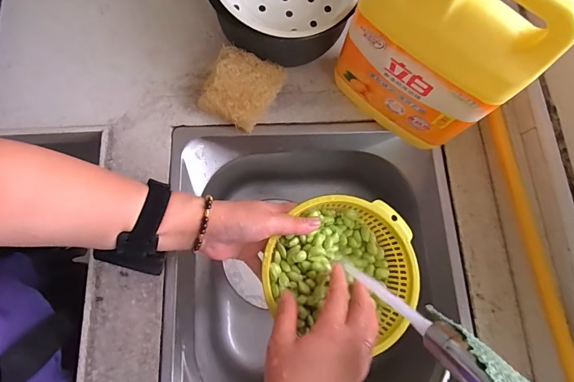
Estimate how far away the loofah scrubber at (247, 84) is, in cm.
50.9
